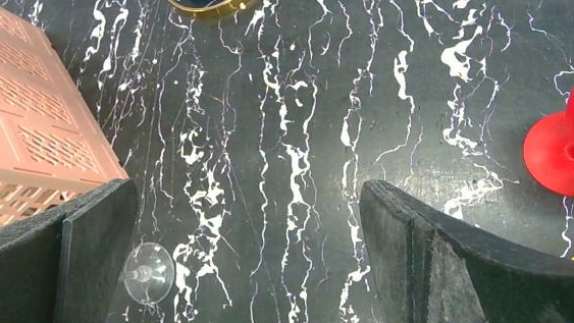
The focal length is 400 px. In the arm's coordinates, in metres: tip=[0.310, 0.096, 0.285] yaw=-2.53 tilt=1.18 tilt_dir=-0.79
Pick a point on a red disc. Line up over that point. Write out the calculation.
Red disc: at (557, 163)
Where the gripper would land: (359, 226)
Offset right in the picture ~ 0.172 m
Offset up in the picture ~ 0.047 m
Picture right, in the arm's axes = (cos(yaw), sin(yaw)) = (cos(-2.53), sin(-2.53)) = (-0.819, -0.574)
Picture up, in the arm's axes = (-sin(yaw), cos(yaw)) = (0.574, -0.819)
Move = offset right * picture right + offset up * picture up = 0.172 * (-0.819, -0.574) + 0.047 * (0.574, -0.819) = (-0.114, -0.137) m
Target = tip + move = (0.310, 0.096) + (-0.114, -0.137) = (0.196, -0.041) m
Distance to move = sqrt((-0.114)**2 + (-0.137)**2) = 0.178 m
Lined up to begin with (within 0.02 m)? 0.178 >= 0.02, so no
